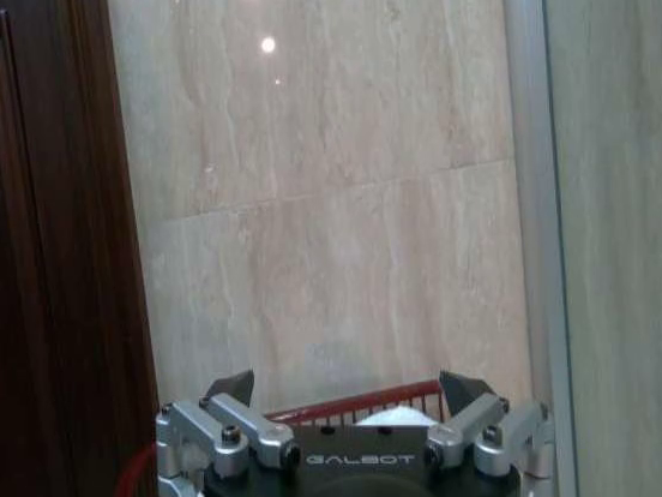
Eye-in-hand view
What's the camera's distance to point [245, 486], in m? 0.12 meters
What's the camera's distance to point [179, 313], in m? 0.50 meters
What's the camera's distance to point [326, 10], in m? 0.49 meters
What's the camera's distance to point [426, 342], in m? 0.51 meters
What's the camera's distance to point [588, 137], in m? 0.51 meters
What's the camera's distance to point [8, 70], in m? 0.57 meters
